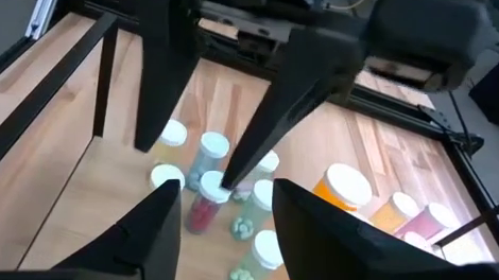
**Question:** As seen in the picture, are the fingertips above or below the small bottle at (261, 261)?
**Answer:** above

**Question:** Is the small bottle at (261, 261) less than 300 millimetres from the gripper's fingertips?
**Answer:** yes

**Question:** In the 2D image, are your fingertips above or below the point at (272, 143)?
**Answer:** below

